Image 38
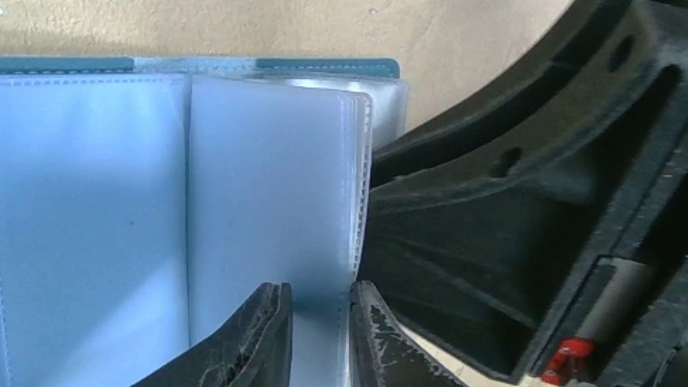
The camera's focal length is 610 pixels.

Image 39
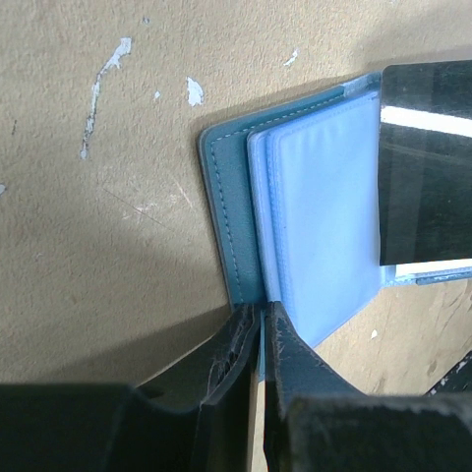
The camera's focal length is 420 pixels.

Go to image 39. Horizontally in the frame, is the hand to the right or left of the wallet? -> left
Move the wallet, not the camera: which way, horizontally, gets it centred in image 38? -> right
